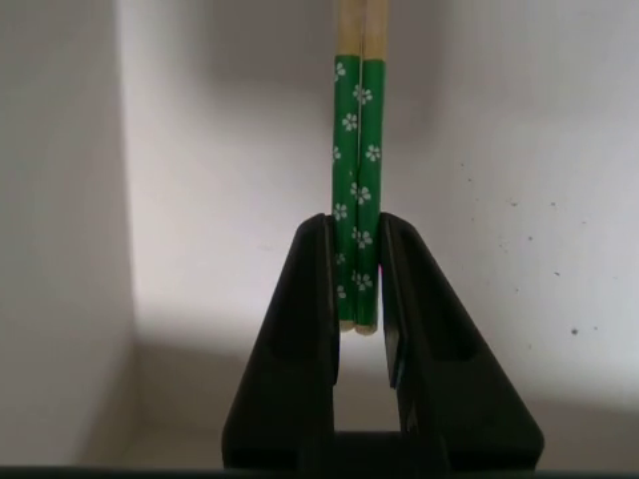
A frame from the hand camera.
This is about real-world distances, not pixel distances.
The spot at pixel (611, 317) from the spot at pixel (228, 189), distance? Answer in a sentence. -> They're about 0.179 m apart.
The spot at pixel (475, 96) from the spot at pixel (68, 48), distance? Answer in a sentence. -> They're about 0.144 m apart.
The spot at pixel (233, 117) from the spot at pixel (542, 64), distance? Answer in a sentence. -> They're about 0.118 m apart.
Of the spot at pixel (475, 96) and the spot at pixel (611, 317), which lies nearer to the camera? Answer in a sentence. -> The spot at pixel (475, 96) is closer.
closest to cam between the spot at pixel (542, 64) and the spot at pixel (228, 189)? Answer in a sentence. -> The spot at pixel (542, 64) is nearer.
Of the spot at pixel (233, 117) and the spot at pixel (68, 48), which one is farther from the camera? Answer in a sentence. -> The spot at pixel (233, 117) is farther.
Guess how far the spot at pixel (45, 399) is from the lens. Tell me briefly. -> About 0.160 m.
